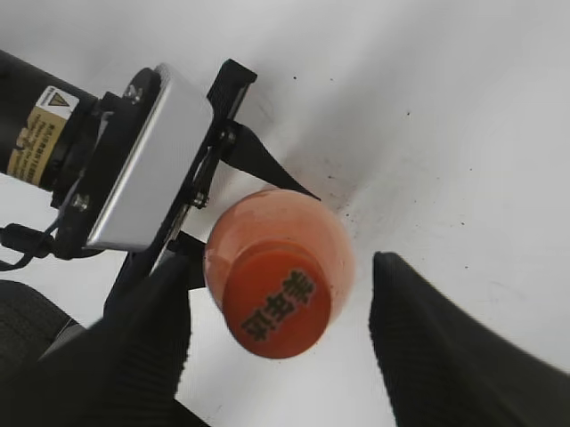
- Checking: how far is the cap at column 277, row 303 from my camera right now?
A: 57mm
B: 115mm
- B
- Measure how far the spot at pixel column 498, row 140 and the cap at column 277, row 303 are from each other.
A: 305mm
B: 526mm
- A
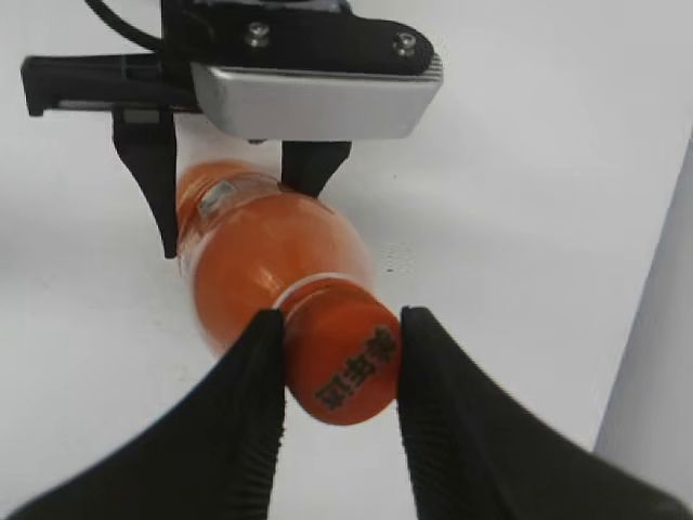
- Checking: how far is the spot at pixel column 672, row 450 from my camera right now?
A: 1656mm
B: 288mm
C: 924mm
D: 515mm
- D
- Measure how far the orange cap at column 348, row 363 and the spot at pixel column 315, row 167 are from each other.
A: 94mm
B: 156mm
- B
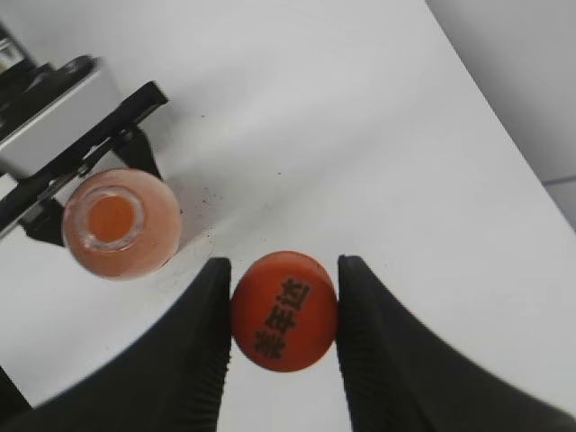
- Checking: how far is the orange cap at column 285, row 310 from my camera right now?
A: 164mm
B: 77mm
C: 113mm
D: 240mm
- C
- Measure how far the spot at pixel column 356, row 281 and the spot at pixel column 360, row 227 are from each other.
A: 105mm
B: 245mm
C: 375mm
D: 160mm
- C
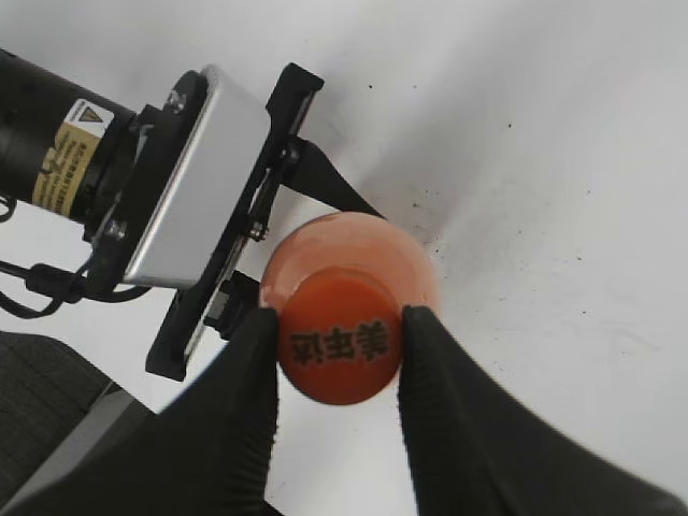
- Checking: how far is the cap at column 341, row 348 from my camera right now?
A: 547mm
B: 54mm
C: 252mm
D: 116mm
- D
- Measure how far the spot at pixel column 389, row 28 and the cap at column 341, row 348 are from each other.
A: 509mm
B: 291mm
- B
